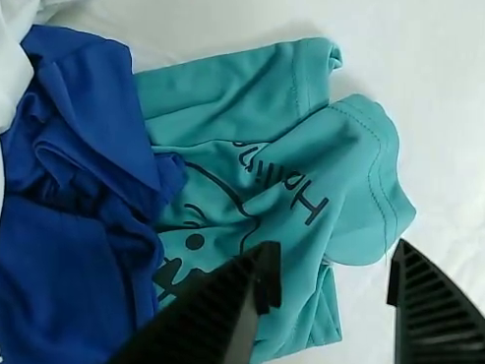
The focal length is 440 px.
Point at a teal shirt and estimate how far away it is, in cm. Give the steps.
Position in the image: (289, 167)
Opposite edges: (245, 51), (305, 347)
Size in pixels = sqrt((305 - 245)**2 + (347 - 51)**2) = 302 px
Actual size ~ 17.6 cm
Distance from the camera = focal length * actual size / size in pixels = 440 * 17.6 / 302 = 25.6 cm
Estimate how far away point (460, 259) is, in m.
0.260
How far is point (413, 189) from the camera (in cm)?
26.0
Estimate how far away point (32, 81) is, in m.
0.213
